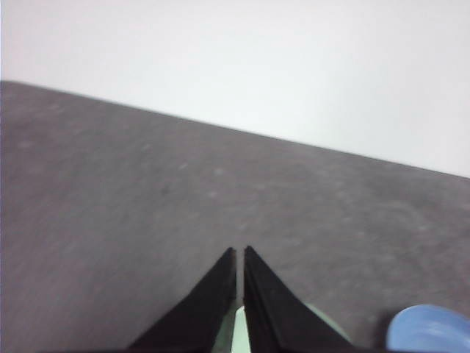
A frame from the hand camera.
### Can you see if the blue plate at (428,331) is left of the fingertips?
No

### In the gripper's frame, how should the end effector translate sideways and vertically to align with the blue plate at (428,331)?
Right 236 mm and down 259 mm

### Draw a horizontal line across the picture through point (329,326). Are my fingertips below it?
No

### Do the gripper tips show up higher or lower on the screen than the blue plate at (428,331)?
Higher

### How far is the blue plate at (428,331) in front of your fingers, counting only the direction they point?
About 222 mm

